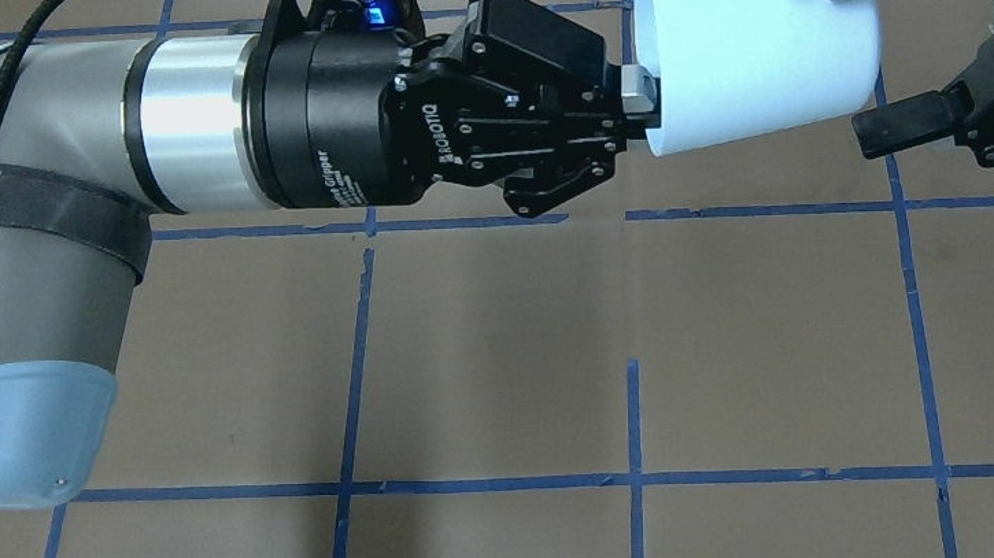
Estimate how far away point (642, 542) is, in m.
0.77
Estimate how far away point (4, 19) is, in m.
1.02
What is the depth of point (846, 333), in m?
0.83
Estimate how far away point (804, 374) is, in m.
0.81
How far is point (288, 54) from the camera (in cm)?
38.1
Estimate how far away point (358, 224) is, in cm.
90.0
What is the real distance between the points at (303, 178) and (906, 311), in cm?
59.3
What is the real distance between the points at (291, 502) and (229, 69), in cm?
52.0
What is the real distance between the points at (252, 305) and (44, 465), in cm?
53.2
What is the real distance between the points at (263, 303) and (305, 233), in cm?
7.6
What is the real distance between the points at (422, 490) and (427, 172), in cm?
44.8
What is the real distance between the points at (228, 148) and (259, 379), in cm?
50.9
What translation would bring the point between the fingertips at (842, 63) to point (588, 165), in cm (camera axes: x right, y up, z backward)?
-10.1, -3.7, -4.0
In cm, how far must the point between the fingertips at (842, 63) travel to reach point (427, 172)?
18.2
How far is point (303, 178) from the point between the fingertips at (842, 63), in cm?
22.0
